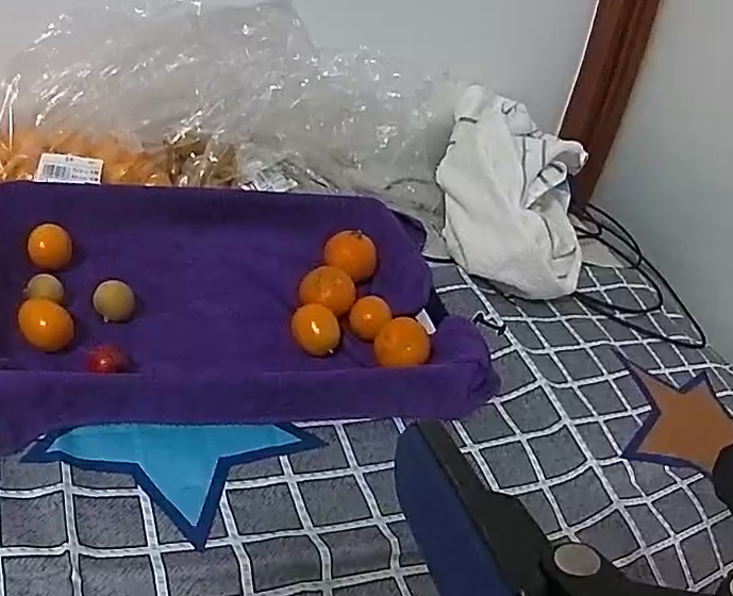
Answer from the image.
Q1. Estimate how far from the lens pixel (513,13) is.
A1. 0.720 m from the camera.

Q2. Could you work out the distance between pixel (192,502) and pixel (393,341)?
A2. roughly 0.176 m

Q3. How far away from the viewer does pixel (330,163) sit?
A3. Pixel (330,163) sits about 0.627 m away.

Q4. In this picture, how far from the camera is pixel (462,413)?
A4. Estimated at 0.451 m.

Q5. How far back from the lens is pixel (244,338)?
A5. 0.445 m from the camera.

